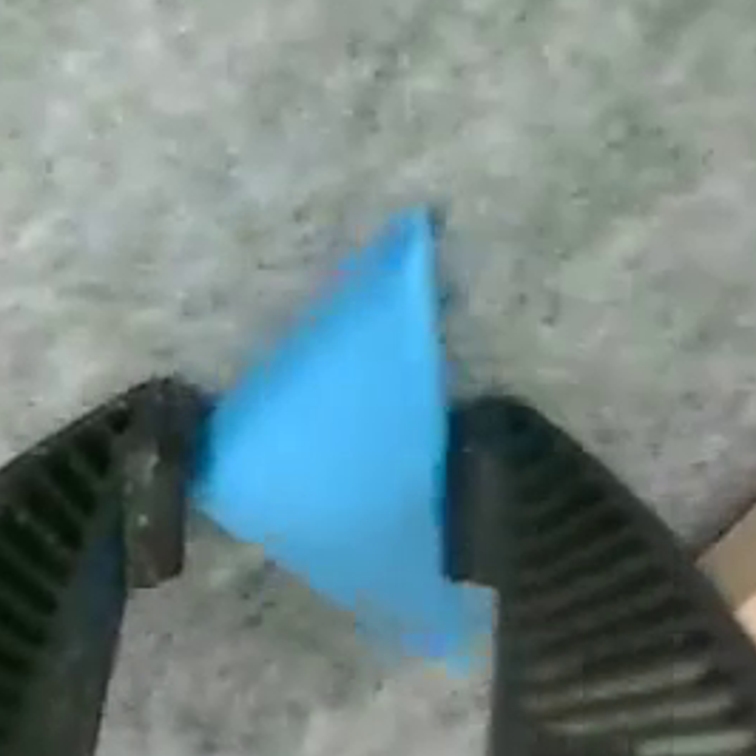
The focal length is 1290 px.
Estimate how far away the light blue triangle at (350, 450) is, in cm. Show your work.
Actual size ~ 2.4 cm
Edges: (197, 472), (447, 437)
Apparent size = sqrt((447 - 197)**2 + (472 - 437)**2) = 252 px
Depth = focal length * actual size / apparent size = 1290 * 2.4 / 252 = 12.3 cm
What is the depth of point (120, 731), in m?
0.146
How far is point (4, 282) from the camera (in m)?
0.119
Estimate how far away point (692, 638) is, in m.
0.094
